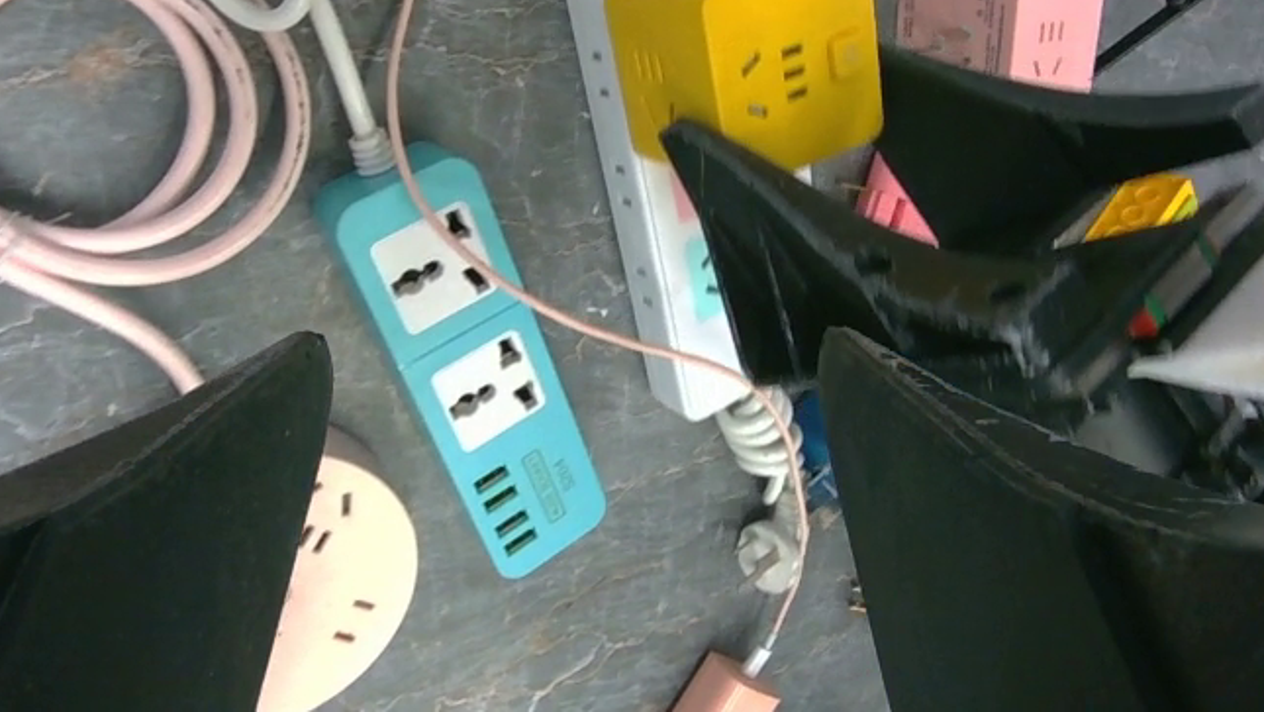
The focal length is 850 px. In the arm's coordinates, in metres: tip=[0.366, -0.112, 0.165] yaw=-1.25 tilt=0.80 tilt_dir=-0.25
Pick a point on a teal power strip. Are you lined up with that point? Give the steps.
Teal power strip: pixel (461, 338)
Spot straight below the gripper: (373, 222)
Offset right in the picture ≈ 0.027 m
Offset up in the picture ≈ -0.043 m
Picture right, in the arm's axes = (cos(yaw), sin(yaw)) = (cos(-1.25), sin(-1.25)) = (0.315, -0.949)
Picture up, in the arm's axes = (-sin(yaw), cos(yaw)) = (0.949, 0.315)
Move = offset right * picture right + offset up * picture up = 0.027 * (0.315, -0.949) + (-0.043) * (0.949, 0.315) = (-0.032, -0.039) m
New position = tip + move = (0.366, -0.112) + (-0.032, -0.039) = (0.334, -0.151) m
Length of the move = sqrt((-0.032)^2 + (-0.039)^2) = 0.050 m
Lined up (within 0.02 m)? 0.050 >= 0.02, so no
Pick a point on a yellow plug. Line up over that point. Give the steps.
Yellow plug: pixel (737, 30)
Spot straight below the gripper: (373, 222)
Offset right in the picture ≈ 0.086 m
Offset up in the picture ≈ 0.055 m
Picture right, in the arm's axes = (cos(yaw), sin(yaw)) = (cos(-1.25), sin(-1.25)) = (0.315, -0.949)
Picture up, in the arm's axes = (-sin(yaw), cos(yaw)) = (0.949, 0.315)
Move = offset right * picture right + offset up * picture up = 0.086 * (0.315, -0.949) + 0.055 * (0.949, 0.315) = (0.079, -0.064) m
New position = tip + move = (0.366, -0.112) + (0.079, -0.064) = (0.445, -0.176) m
Length of the move = sqrt(0.079^2 + (-0.064)^2) = 0.102 m
Already lined up (within 0.02 m)? 0.102 >= 0.02, so no
